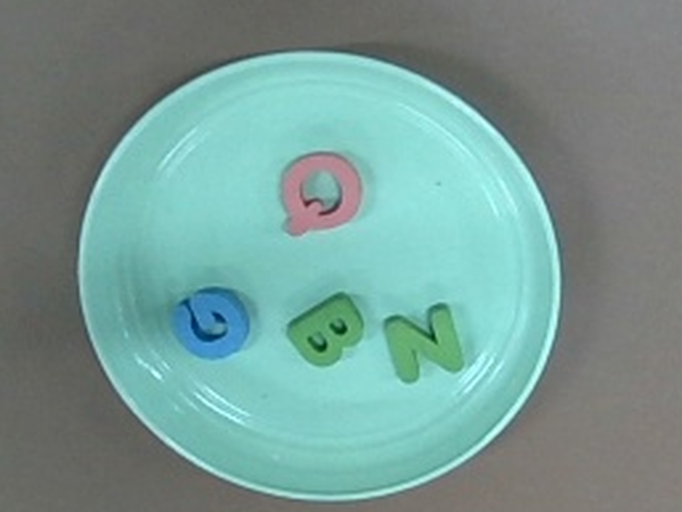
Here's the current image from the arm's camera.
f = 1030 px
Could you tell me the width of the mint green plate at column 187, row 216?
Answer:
7.7 in
